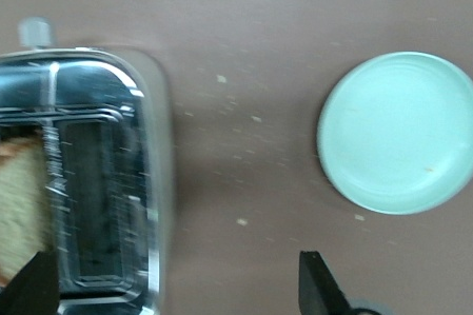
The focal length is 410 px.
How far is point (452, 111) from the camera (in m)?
0.492
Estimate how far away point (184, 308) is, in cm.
53.7
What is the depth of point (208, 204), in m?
0.517
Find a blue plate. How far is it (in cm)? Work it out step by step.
Location: (402, 133)
Edge pixels: (402, 52), (402, 213)
Size in pixels = 213 - 52 = 161 px
Real size ≈ 19.9 cm
Depth = focal length × real size / size in pixels = 410 × 19.9 / 161 = 50.7 cm
